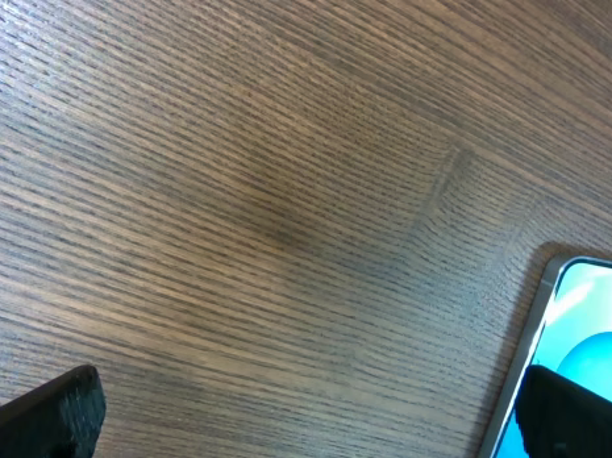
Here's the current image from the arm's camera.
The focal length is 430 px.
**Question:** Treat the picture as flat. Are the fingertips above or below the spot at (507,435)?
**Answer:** Above.

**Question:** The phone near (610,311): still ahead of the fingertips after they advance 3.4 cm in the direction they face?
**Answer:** Yes.

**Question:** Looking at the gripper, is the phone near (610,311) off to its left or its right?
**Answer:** Right.

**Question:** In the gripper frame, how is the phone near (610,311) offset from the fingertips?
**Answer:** Right: 11.2 cm; down: 2.3 cm; forward: 6.1 cm.

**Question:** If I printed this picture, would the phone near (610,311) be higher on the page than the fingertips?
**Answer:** Yes.

